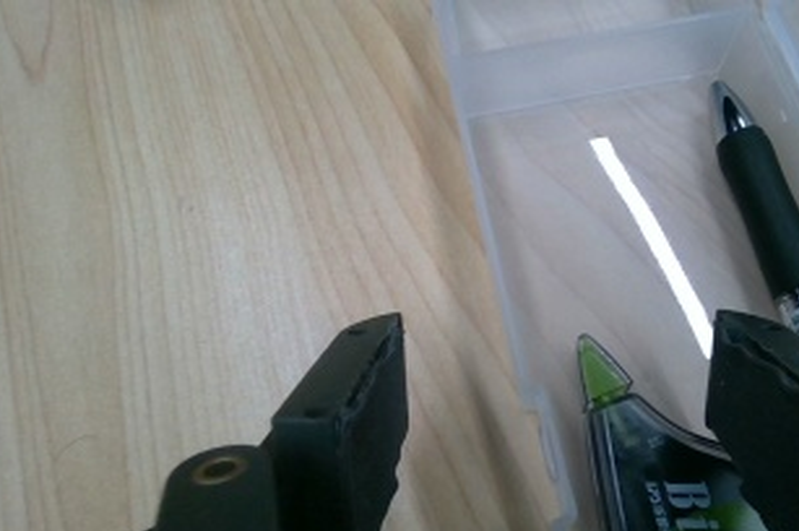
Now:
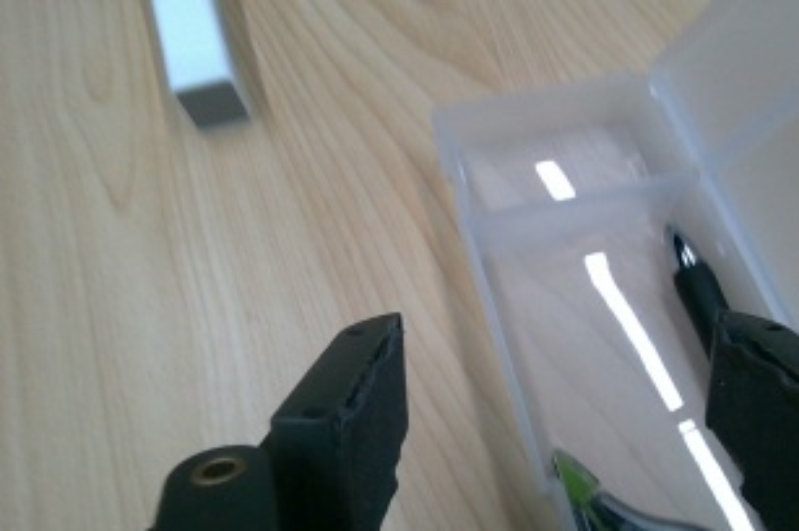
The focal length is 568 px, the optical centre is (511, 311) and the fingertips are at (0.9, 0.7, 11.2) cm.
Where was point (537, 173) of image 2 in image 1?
[546, 12]
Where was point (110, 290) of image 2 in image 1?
[18, 171]
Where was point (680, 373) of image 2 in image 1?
[709, 276]
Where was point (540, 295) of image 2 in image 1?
[540, 180]
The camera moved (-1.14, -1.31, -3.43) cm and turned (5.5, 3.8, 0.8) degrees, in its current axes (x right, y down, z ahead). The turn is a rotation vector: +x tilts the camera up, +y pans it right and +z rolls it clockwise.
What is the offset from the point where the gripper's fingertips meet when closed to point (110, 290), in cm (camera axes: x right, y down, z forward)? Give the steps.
Same point in image 1: (18, 171)
Lens distortion: small
Corrected for the turn = (18, 171) rotated by (-5.5, -3.8, -0.8) degrees = (-43, 228)
Disparity in x = -43 - 110 = -153 px
Pixels from centre = -43 - 511 = -554 px
Depth = (focal length × move right - pixels from centre × move ahead) / disparity = (568 × (-1.14) - (-554) × (-3.43)) / (-153) = (-647.52 - 1900.22) / (-153) = -2547.74 / (-153) = 16.7 cm
Right of the camera = (x - centre x) × depth / focal length = (110 - 511) × 16.7 / 568 = -11.8 cm
Down from the camera = (y - centre y) × depth / focal length = (290 - 311) × 16.7 / 568 = -0.6 cm
From the fingertips = (right, down, depth) - fingertips = (-11.8, -0.6, 16.7) - (0.9, 0.7, 11.2) = (-12.7, -1.3, 5.5) cm
Between the fingers? no
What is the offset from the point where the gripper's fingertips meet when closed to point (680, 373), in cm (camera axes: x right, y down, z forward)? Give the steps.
Same point in image 1: (709, 276)
Lens distortion: small
Corrected for the turn = (709, 276) rotated by (-5.5, -3.8, -0.8) degrees = (667, 328)
Disparity in y = 328 - 373 = -45 px
Pixels from centre = 328 - 311 = 17 px
Depth = (focal length × move down - pixels from centre × move ahead) / disparity = (568 × (-1.31) - 17 × (-3.43)) / (-45) = (-744.08 - (-58.31)) / (-45) = -685.77 / (-45) = 15.2 cm
Right of the camera = (x - centre x) × depth / focal length = (680 - 511) × 15.2 / 568 = 4.5 cm
Down from the camera = (y - centre y) × depth / focal length = (373 - 311) × 15.2 / 568 = 1.7 cm
From the fingertips = (right, down, depth) - fingertips = (4.5, 1.7, 15.2) - (0.9, 0.7, 11.2) = (3.6, 1.0, 4.0) cm
Between the fingers? no
